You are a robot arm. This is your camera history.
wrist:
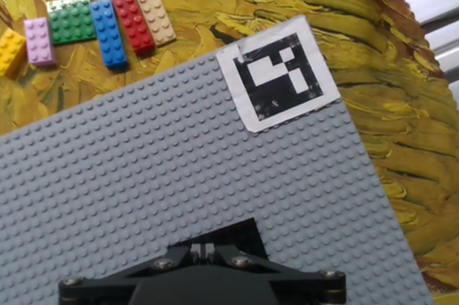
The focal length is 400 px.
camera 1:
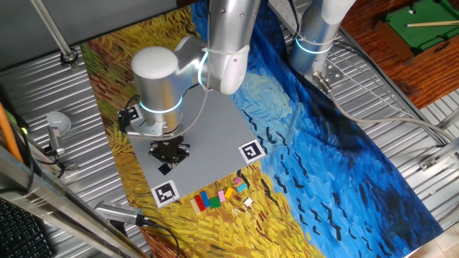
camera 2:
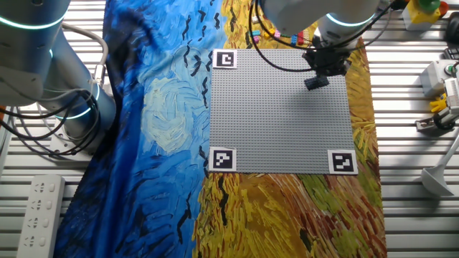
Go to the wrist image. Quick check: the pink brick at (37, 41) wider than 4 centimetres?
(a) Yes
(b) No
(b) No
